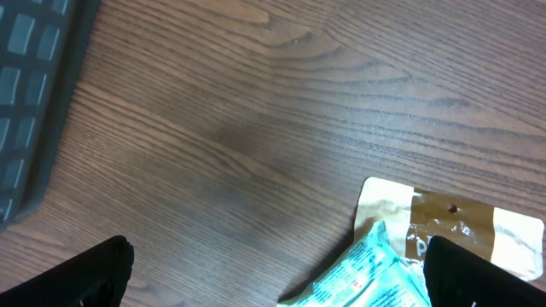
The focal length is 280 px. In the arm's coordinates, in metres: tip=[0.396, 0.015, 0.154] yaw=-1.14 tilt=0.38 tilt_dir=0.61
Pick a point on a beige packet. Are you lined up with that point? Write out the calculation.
Beige packet: at (497, 233)
Spot straight below the gripper: (284, 176)
Offset right in the image ≈ 0.185 m
Offset up in the image ≈ -0.044 m
Image right, in the arm's axes = (cos(yaw), sin(yaw)) = (cos(-1.14), sin(-1.14)) = (0.418, -0.909)
Image up, in the arm's axes = (-sin(yaw), cos(yaw)) = (0.909, 0.418)
Move = offset right × image right + offset up × image up = 0.185 × (0.418, -0.909) + (-0.044) × (0.909, 0.418) = (0.037, -0.187) m
Target = tip + move = (0.396, 0.015) + (0.037, -0.187) = (0.433, -0.172) m
Distance to move = √(0.037² + (-0.187)²) = 0.191 m
Lined up (within 0.02 m)? 0.191 ≥ 0.02, so no
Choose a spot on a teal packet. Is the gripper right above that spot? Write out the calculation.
Teal packet: at (368, 280)
Spot straight below the gripper: (284, 176)
Offset right in the image ≈ 0.070 m
Offset up in the image ≈ -0.077 m
Image right, in the arm's axes = (cos(yaw), sin(yaw)) = (cos(-1.14), sin(-1.14)) = (0.418, -0.909)
Image up, in the arm's axes = (-sin(yaw), cos(yaw)) = (0.909, 0.418)
Move = offset right × image right + offset up × image up = 0.070 × (0.418, -0.909) + (-0.077) × (0.909, 0.418) = (-0.041, -0.096) m
Target = tip + move = (0.396, 0.015) + (-0.041, -0.096) = (0.355, -0.081) m
Distance to move = √((-0.041)² + (-0.096)²) = 0.104 m
Lined up (within 0.02 m)? 0.104 ≥ 0.02, so no
